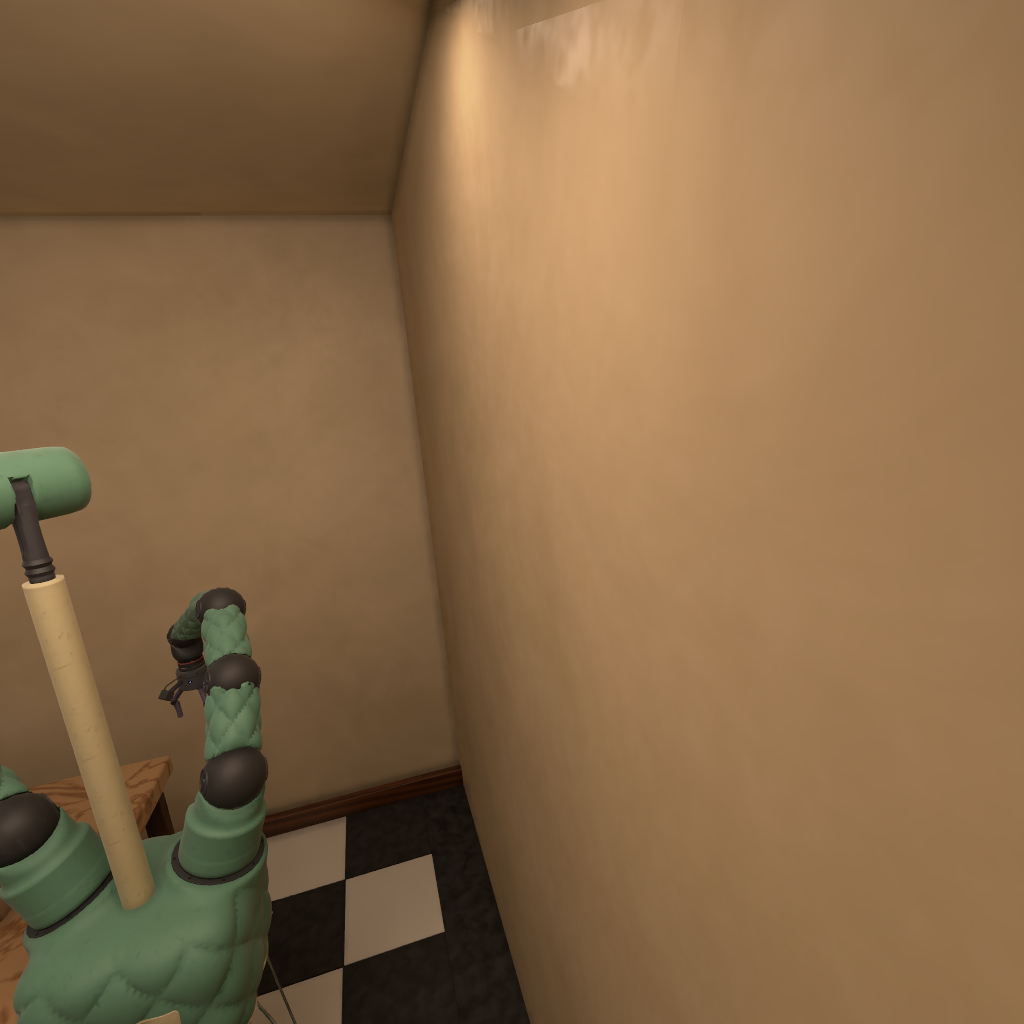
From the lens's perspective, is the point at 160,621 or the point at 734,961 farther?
the point at 160,621

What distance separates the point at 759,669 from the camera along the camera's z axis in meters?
0.362

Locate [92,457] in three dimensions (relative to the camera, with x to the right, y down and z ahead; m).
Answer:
(-1.540, -0.200, 1.964)

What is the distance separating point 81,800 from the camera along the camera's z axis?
62.58 inches

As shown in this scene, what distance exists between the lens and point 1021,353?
0.196m

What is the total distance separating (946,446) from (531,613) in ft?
2.405

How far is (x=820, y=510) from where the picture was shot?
294 millimetres

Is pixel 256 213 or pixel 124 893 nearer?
pixel 124 893

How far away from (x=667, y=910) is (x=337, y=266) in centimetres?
219.2

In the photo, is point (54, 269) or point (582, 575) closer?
point (582, 575)

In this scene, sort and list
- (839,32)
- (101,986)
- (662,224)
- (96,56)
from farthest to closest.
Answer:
(96,56) → (101,986) → (662,224) → (839,32)

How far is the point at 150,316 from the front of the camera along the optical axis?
192.7 cm

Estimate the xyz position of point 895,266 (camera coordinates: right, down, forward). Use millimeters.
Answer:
(169, -108, 235)

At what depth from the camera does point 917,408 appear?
235 millimetres

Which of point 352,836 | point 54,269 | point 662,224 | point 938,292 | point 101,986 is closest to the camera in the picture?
point 938,292

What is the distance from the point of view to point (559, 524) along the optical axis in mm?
711

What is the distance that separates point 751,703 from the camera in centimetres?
37.5

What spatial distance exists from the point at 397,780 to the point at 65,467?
85.88 inches

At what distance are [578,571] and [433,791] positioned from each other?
7.648 feet

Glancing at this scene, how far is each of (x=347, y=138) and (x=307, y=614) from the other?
1.732 metres

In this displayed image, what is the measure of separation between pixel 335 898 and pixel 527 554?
1.978 meters

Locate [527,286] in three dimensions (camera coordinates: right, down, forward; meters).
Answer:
(0.020, -0.294, 0.697)

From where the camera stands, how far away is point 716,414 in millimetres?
367
